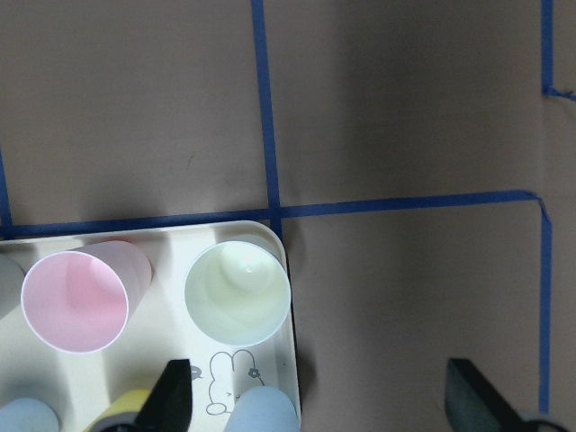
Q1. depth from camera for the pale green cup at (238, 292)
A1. The estimated depth of the pale green cup at (238, 292) from the camera is 378 millimetres.

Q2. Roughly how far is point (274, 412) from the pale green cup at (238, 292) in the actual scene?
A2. Between point (274, 412) and the pale green cup at (238, 292), the distance is 105 millimetres.

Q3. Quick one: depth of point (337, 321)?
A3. Along the camera's viewing axis, point (337, 321) is 386 millimetres out.

